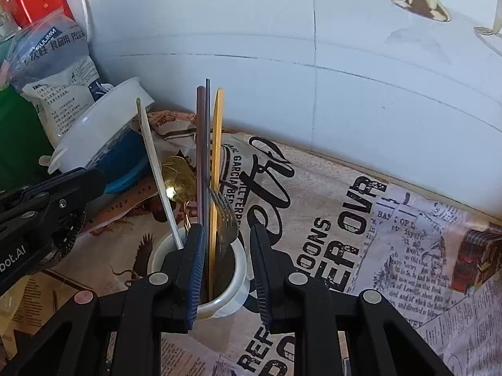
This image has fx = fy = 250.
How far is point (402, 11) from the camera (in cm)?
12.9
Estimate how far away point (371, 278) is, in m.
0.24
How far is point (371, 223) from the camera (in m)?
0.28
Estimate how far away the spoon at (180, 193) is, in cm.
21.7
